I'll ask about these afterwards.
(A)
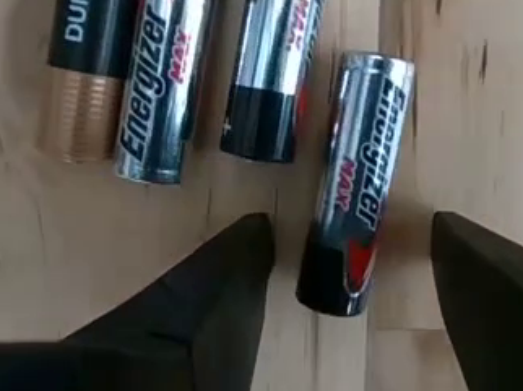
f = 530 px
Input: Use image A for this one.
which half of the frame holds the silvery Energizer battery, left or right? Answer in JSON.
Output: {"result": "right"}
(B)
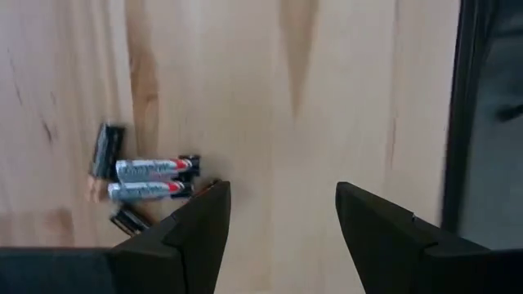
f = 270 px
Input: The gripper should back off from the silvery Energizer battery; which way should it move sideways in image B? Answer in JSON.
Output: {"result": "right"}
